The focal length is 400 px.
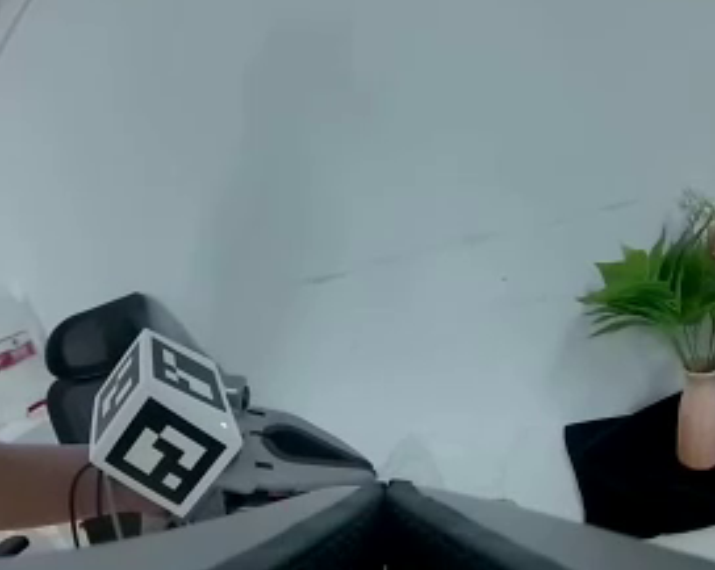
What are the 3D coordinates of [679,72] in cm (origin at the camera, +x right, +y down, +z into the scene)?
(38.2, -26.0, 35.8)

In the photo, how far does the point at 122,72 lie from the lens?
765 millimetres

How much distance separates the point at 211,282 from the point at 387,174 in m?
0.427

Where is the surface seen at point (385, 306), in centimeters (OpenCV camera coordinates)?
(4.3, 3.3, 62.0)

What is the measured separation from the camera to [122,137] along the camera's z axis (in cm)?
80.7

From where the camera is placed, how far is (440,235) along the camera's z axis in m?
0.553

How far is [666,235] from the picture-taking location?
413 millimetres

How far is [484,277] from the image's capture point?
539 millimetres

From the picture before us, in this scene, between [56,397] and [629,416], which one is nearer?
[629,416]

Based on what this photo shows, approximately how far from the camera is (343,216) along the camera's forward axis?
0.614m

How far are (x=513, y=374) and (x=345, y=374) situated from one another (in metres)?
0.286

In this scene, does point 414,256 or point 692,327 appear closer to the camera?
point 692,327

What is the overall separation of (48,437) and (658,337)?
5.476ft

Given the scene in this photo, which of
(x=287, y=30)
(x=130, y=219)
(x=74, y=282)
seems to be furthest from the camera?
(x=74, y=282)

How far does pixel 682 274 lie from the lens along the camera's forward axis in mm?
329

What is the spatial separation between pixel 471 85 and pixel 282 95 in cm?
30.3

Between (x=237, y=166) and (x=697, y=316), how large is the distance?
0.703m

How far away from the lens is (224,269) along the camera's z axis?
754mm

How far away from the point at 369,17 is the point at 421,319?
45.8 centimetres

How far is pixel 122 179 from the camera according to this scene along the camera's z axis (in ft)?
2.744

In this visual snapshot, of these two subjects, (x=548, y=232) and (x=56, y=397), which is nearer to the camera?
(x=548, y=232)

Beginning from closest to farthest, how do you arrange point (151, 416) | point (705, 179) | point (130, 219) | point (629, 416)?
point (151, 416) → point (705, 179) → point (629, 416) → point (130, 219)

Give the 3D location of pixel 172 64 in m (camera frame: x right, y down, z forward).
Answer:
(-0.370, -0.432, 0.697)
